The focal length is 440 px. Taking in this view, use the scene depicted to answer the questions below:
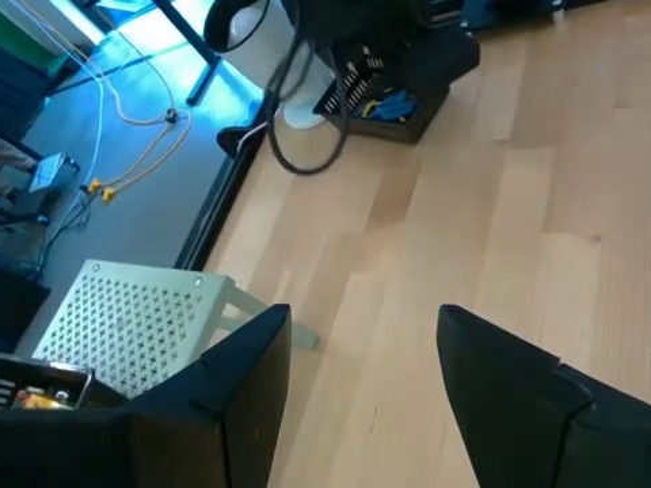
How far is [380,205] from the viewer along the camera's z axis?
1.692 ft

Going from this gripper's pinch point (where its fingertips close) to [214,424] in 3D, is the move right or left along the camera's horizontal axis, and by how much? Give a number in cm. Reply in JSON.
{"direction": "left", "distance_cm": 2.3}

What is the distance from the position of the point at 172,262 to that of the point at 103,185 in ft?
4.032

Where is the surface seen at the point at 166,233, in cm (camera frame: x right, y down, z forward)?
(-82.6, -5.2, 226.6)

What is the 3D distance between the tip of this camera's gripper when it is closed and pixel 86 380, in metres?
0.308

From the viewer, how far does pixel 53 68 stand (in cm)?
441.4

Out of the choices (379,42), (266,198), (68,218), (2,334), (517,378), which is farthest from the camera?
(68,218)

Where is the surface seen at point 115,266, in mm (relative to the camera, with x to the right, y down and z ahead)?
(-215, 23, 447)

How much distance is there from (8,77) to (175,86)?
6.584 feet

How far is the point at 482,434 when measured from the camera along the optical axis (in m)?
0.083

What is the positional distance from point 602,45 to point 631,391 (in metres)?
0.366

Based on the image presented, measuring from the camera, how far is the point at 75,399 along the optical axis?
350 millimetres

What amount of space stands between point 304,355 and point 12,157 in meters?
3.782

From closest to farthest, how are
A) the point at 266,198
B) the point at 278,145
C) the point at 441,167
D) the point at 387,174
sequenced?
the point at 441,167 → the point at 387,174 → the point at 266,198 → the point at 278,145

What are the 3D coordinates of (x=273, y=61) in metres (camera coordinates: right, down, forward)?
(-0.067, -0.233, 0.562)

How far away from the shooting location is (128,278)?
0.424 metres

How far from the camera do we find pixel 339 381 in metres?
0.429

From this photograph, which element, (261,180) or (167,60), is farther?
(167,60)

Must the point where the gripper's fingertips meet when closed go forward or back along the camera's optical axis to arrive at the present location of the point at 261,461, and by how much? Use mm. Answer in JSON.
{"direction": "back", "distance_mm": 32}

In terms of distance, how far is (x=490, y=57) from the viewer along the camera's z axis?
0.544m

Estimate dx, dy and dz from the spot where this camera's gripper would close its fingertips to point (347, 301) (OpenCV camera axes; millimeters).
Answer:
(14, 42, 362)

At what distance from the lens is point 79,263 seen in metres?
2.584

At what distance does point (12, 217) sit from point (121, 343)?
3494mm

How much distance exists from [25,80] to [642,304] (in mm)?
5075

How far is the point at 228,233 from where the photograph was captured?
633 mm

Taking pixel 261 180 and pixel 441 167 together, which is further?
pixel 261 180

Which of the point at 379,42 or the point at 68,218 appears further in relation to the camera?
the point at 68,218
